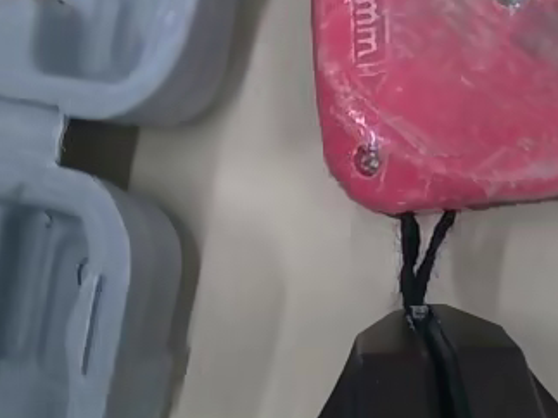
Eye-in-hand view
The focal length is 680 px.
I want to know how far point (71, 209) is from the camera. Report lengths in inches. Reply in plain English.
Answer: Close to 5.2 inches.
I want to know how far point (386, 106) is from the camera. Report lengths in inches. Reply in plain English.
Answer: Close to 3.8 inches.
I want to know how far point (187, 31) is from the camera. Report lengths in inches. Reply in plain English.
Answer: Close to 4.8 inches.
